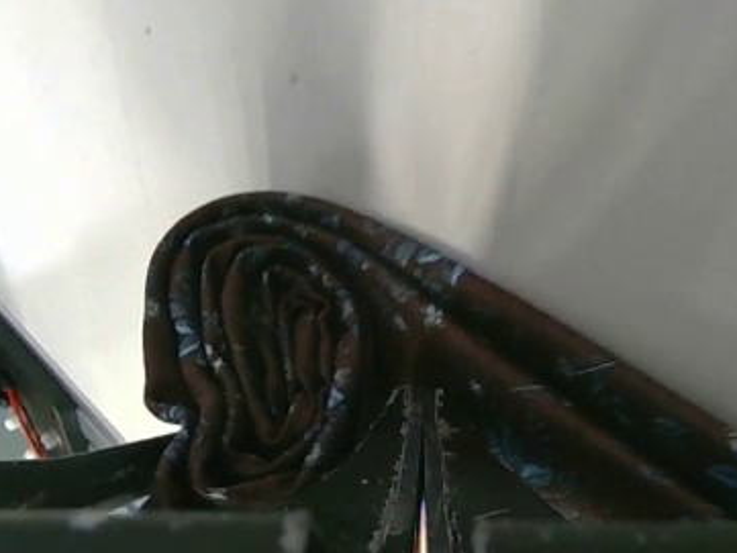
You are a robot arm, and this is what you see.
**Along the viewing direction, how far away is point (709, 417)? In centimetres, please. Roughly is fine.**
Point (709, 417) appears at a camera distance of 11cm.

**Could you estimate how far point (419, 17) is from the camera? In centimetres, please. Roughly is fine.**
Point (419, 17) sits 13cm from the camera.

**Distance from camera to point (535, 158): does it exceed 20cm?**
No.

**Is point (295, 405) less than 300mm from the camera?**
Yes.

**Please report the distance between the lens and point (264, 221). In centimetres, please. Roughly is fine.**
The depth of point (264, 221) is 16cm.

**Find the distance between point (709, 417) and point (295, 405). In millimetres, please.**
The segment joining point (709, 417) and point (295, 405) has a length of 77mm.

